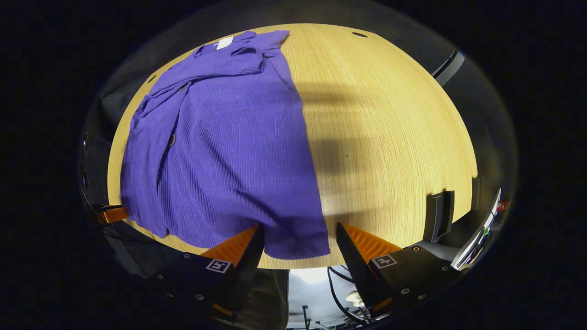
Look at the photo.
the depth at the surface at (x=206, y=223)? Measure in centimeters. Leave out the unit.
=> 13.6
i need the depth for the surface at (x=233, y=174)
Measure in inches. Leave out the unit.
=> 5.6
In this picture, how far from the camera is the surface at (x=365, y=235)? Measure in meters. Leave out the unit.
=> 0.108
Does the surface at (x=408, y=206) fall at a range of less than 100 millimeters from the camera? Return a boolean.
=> false
